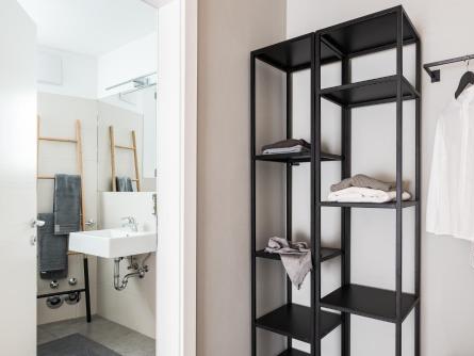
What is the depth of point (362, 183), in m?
1.445
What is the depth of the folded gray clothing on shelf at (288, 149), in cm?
160.1
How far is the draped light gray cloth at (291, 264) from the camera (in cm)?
151.2
